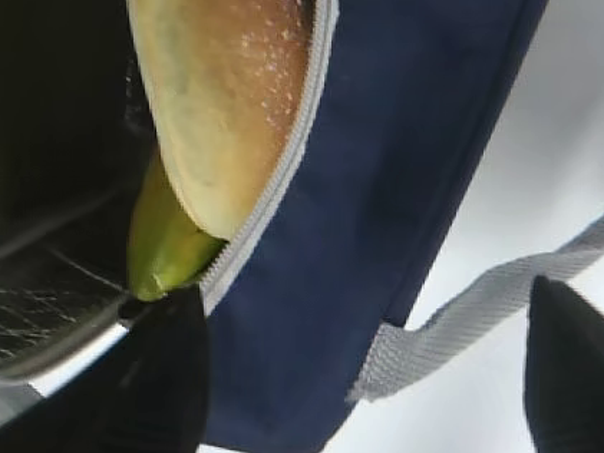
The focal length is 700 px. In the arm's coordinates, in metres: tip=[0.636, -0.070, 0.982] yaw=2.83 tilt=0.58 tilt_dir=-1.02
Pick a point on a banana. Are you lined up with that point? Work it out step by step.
Banana: at (171, 251)
Going straight down, the gripper lands at: (558, 221)
Error right in the picture ≈ -0.109 m
Error up in the picture ≈ -0.004 m
Picture right, in the arm's axes = (cos(yaw), sin(yaw)) = (cos(2.83), sin(2.83)) = (-0.952, 0.307)
Picture up, in the arm's axes = (-sin(yaw), cos(yaw)) = (-0.307, -0.952)
Move = error right · picture right + error up · picture up = -0.109 · (-0.952, 0.307) + (-0.004) · (-0.307, -0.952) = (0.105, -0.030) m
Goal = tip + move = (0.636, -0.070) + (0.105, -0.030) = (0.741, -0.100) m
Distance to move = √(0.105² + (-0.030)²) = 0.109 m
Lined up (within 0.02 m)? 0.109 ≥ 0.02, so no
